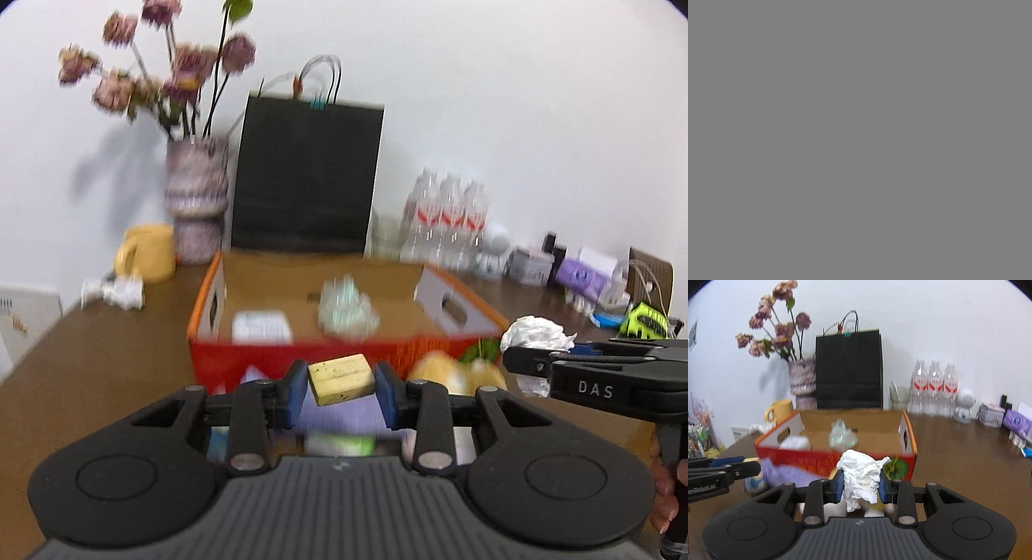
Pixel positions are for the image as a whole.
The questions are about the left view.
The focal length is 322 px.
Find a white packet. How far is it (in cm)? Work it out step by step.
Position in the image: (259, 327)
Endpoints: (231, 327), (289, 327)
Size in pixels = 289 - 231 = 58 px
Physical size ≈ 6.2 cm
Depth = focal length · physical size / size in pixels = 322 · 6.2 / 58 = 34.4 cm
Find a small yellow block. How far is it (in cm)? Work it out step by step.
Position in the image: (341, 379)
Endpoints: (311, 387), (372, 373)
Size in pixels = √((372 - 311)² + (387 - 373)²) = 63 px
Physical size ≈ 2.7 cm
Depth = focal length · physical size / size in pixels = 322 · 2.7 / 63 = 13.8 cm
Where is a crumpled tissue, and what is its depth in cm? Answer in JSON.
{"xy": [113, 291], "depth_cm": 39.7}
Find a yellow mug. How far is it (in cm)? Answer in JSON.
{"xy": [145, 252], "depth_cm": 46.1}
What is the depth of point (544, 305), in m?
0.62
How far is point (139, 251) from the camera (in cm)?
45.4
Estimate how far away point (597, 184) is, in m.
0.75
